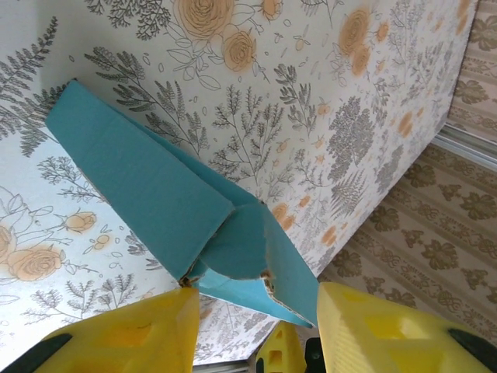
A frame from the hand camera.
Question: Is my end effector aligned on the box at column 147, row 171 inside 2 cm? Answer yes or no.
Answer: no

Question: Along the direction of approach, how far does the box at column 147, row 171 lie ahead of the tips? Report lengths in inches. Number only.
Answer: 1.2

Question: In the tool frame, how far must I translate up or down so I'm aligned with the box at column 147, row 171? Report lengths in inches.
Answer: 1.2 up

